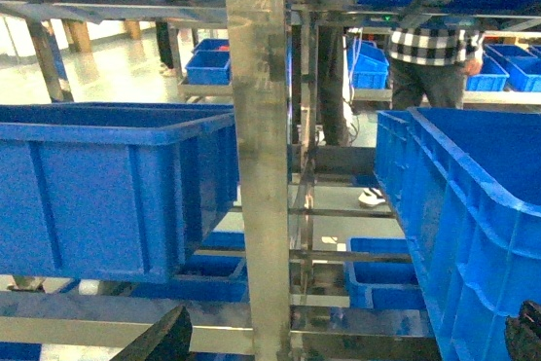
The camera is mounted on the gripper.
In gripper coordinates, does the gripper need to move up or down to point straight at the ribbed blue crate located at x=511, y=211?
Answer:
down
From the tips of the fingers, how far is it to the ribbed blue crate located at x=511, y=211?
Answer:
178 millimetres
